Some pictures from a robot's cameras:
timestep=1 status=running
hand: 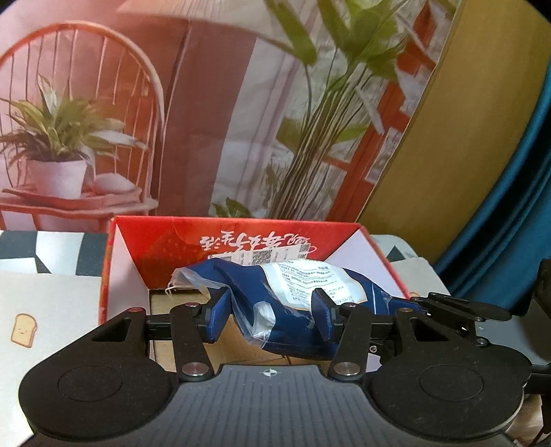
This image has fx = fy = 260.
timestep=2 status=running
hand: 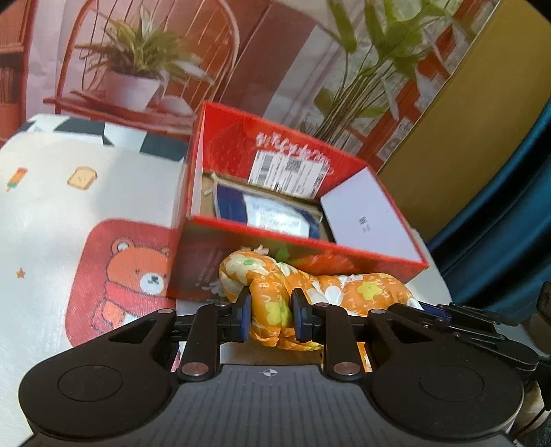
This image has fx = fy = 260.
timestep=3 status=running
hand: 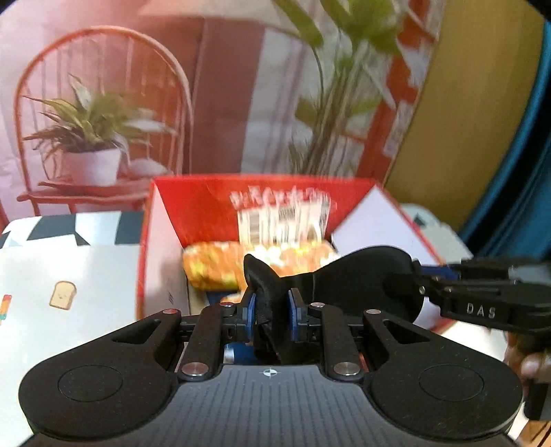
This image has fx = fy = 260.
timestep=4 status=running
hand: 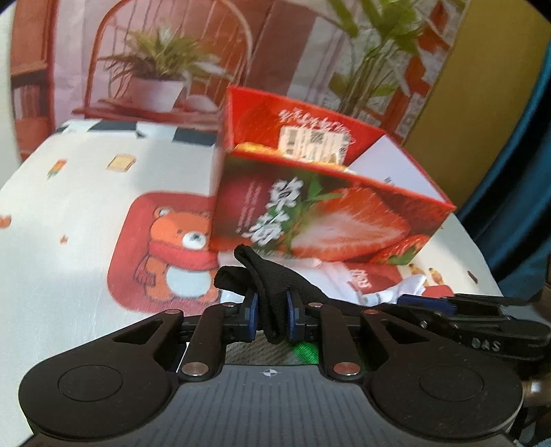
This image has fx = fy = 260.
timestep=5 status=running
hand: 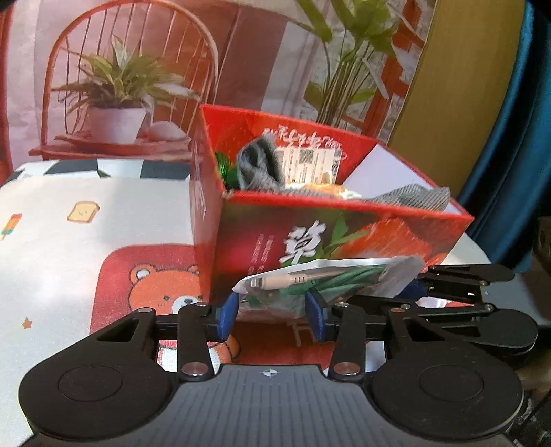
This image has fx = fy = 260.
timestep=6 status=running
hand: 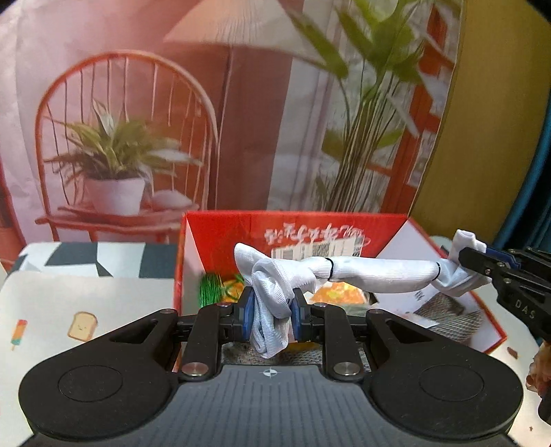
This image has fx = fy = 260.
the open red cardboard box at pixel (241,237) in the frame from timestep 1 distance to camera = 11.1 inches
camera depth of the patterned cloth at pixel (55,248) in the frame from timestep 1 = 11.5 inches
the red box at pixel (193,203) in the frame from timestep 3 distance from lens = 11.6 inches
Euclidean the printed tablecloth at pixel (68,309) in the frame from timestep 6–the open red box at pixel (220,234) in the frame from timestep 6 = 9.8 inches
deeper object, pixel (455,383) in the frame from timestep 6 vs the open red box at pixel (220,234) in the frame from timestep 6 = the open red box at pixel (220,234) in the frame from timestep 6
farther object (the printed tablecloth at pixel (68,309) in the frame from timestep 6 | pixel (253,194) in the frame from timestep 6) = pixel (253,194) in the frame from timestep 6
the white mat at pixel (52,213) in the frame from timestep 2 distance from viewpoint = 9.3 inches
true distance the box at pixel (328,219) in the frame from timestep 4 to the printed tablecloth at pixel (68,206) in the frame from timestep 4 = 12.7 inches
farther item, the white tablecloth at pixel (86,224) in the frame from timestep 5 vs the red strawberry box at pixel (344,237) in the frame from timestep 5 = the white tablecloth
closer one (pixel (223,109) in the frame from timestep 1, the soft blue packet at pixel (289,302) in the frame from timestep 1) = the soft blue packet at pixel (289,302) in the frame from timestep 1
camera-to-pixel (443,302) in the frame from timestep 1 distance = 7.3 inches
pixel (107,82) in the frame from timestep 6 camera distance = 12.9 inches
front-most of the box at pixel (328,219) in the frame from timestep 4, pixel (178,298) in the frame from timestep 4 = pixel (178,298) in the frame from timestep 4
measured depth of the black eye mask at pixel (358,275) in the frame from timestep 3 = 8.0 inches
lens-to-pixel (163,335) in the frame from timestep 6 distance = 3.0 inches
